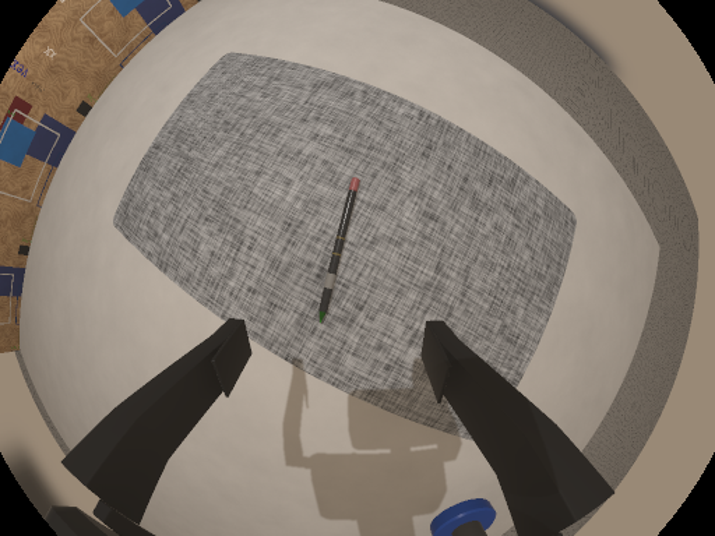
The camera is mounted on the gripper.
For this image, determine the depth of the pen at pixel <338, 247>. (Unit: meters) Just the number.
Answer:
0.206
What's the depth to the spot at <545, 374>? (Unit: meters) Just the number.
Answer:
0.210
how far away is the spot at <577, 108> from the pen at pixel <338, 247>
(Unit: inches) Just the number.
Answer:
100.5
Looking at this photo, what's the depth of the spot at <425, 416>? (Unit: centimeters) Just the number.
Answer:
20.5
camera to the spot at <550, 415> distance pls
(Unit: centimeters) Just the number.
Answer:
20.7
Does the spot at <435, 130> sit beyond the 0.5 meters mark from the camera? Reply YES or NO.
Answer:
NO.
